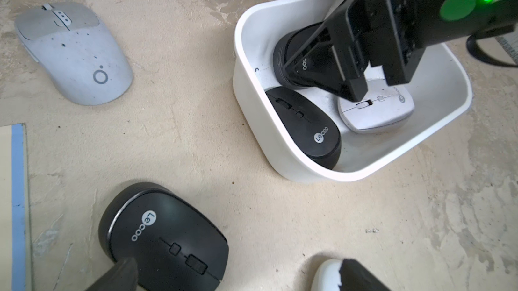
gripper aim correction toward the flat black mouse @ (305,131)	5.9 cm right, 1.3 cm up
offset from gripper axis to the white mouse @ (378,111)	14.9 cm right, 1.7 cm up
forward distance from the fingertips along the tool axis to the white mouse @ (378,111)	16.2 cm
